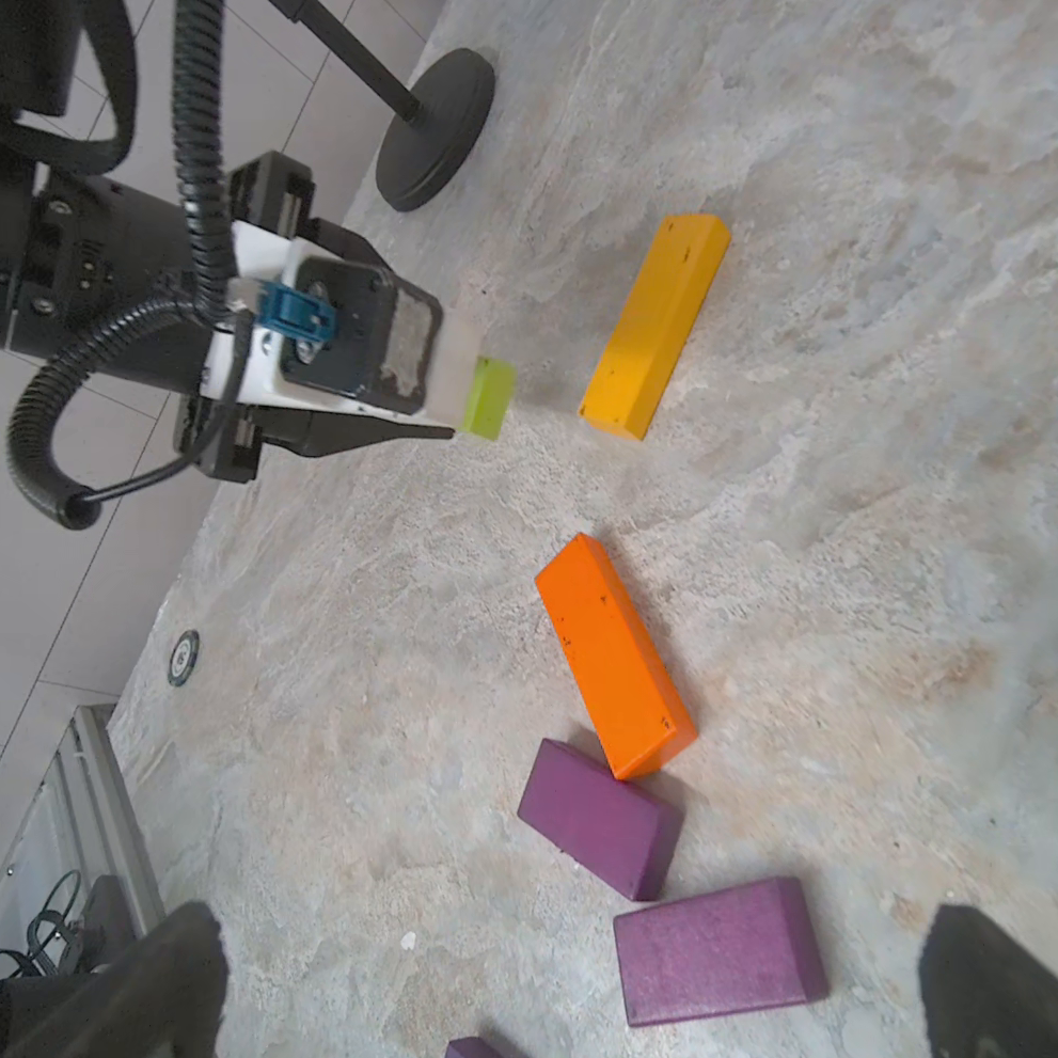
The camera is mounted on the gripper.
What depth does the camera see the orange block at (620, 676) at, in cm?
26.0 centimetres.
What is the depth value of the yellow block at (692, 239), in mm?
307 millimetres.
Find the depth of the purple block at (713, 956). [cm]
21.0 centimetres.
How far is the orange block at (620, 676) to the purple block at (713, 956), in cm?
8.6 centimetres.
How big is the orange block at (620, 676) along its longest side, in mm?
90 millimetres.
